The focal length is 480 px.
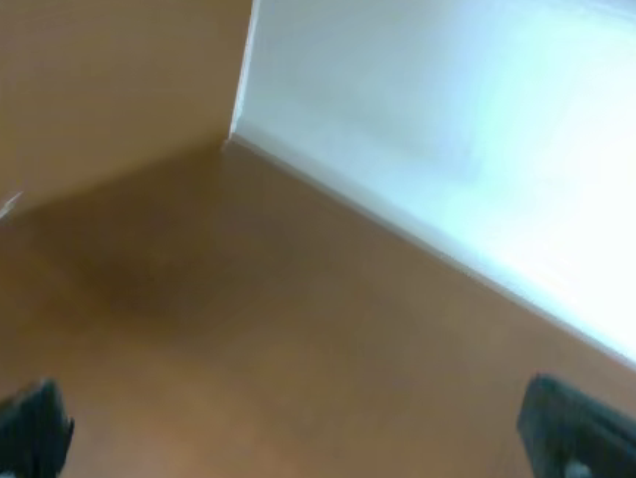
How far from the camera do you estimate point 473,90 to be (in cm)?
61.1

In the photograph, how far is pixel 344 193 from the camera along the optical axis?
0.780 m

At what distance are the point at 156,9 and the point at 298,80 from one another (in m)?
0.236

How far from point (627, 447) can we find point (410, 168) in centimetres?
65.7

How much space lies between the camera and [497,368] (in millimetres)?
566

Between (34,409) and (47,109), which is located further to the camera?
(47,109)

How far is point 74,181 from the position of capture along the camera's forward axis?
611mm

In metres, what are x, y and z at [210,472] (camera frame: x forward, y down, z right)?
(0.386, 0.190, -0.088)

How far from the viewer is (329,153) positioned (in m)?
0.771

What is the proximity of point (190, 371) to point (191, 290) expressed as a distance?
0.350 ft

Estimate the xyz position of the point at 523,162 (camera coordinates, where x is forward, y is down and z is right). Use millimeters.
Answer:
(617, -98, 263)

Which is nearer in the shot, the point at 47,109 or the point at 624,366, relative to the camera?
the point at 47,109

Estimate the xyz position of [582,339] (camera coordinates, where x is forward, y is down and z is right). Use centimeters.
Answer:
(64.9, 13.4, 35.4)

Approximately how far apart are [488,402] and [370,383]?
0.134 meters

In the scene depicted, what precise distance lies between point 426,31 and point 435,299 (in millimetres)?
346

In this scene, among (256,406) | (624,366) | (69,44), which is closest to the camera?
(256,406)

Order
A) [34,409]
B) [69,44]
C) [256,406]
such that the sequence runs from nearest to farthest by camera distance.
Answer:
[34,409]
[256,406]
[69,44]

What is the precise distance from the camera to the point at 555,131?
0.580m

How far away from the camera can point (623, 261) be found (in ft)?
1.970

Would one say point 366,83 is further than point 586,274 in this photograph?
Yes

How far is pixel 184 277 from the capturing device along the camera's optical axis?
0.547m

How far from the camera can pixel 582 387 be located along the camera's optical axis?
0.577 metres

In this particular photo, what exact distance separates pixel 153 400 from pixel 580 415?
408 millimetres
